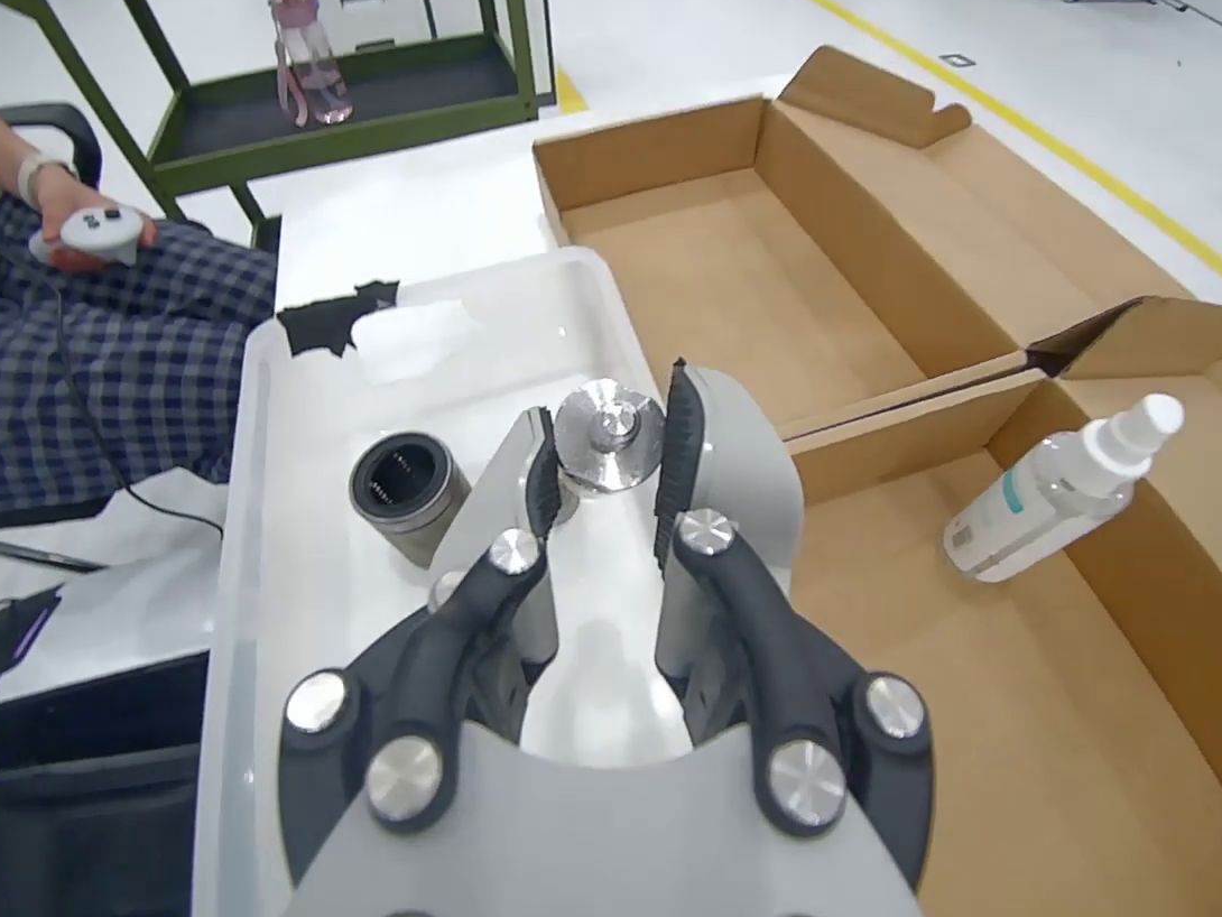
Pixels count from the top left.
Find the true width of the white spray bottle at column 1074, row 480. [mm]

About 41 millimetres across.

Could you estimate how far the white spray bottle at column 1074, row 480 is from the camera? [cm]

20.1 centimetres, roughly.

